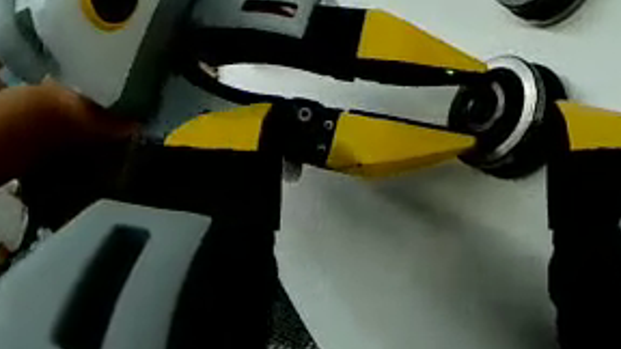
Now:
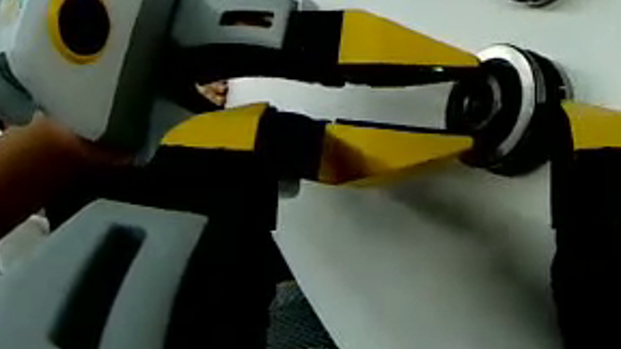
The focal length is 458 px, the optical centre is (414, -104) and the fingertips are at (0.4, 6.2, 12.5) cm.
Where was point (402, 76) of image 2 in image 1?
[412, 75]
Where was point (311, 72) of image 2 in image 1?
[326, 64]
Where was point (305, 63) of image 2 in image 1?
[323, 54]
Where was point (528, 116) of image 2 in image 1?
[527, 121]
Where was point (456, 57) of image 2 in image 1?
[465, 62]
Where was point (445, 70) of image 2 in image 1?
[454, 73]
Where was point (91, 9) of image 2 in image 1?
out of view
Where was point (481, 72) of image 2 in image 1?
[487, 78]
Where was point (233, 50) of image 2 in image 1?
[253, 35]
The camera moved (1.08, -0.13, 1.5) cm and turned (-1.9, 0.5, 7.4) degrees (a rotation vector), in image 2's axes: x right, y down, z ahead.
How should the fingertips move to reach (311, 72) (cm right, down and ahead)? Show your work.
In image 1: (326, 64)
Lens distortion: too large to triangulate
Depth ~ 14.9 cm
Right of the camera ~ -3.6 cm
Down from the camera ~ 6.1 cm
Offset = (right, down, depth) - fingertips = (-3.6, 6.1, 14.9) - (0.4, 6.2, 12.5) = (-4.0, -0.1, 2.4) cm
If I closed now, would that point be between the fingertips? no
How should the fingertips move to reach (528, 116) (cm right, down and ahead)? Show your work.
In image 1: (527, 121)
Lens distortion: large, but it mostly cancels out here
Without the rotation = (527, 121) rotated by (1.9, -0.5, -7.4) degrees = (548, 86)
Disparity in y = 86 - 116 = -30 px
Pixels from centre = 86 - (-104) = 190 px
Depth = (focal length * move down - pixels from centre * move ahead) / disparity = (458 * (-0.13) - 190 * 1.5) / (-30) = (-59.54 - 285) / (-30) = -344.54 / (-30) = 11.5 cm
Right of the camera ~ 3.2 cm
Down from the camera ~ 6.2 cm
Offset = (right, down, depth) - fingertips = (3.2, 6.2, 11.5) - (0.4, 6.2, 12.5) = (2.8, 0.0, -1.0) cm
If I closed now, would that point be between the fingertips? maybe
